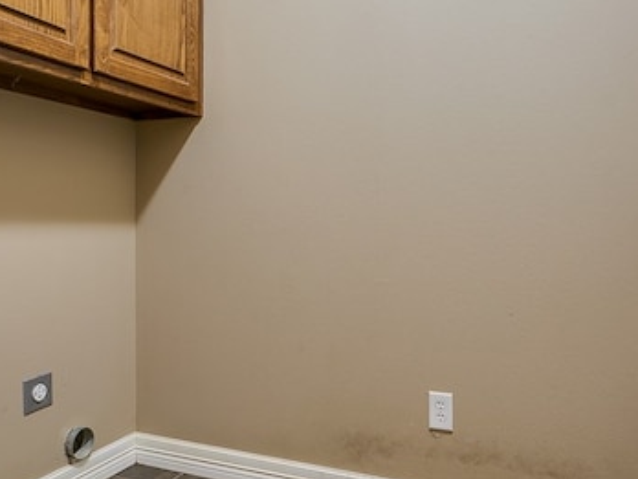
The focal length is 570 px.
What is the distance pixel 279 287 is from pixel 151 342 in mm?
588

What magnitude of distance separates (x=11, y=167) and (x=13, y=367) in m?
0.60

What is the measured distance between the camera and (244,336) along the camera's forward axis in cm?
202

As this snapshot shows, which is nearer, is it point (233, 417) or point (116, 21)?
point (116, 21)

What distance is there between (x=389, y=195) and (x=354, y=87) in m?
0.37

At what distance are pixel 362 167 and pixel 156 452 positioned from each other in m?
1.31

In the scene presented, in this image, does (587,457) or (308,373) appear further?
(308,373)

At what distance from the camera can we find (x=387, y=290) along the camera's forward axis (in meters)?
1.83

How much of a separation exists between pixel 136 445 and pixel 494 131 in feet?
5.61

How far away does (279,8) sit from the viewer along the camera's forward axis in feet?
6.33

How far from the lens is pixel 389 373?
1844mm

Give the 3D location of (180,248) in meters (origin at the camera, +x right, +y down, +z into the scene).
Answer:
(-0.51, 0.03, 2.11)

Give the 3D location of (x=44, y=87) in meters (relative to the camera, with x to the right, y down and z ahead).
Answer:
(-0.83, -0.46, 1.69)

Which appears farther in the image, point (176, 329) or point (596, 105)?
point (176, 329)

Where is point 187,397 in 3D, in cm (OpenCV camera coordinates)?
(-49, 58, 212)

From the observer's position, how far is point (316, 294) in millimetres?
1925

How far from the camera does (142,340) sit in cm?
219

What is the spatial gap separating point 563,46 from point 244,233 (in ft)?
3.77

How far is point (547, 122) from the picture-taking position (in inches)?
64.7

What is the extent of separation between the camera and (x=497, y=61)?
5.53 ft

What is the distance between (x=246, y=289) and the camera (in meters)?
2.02
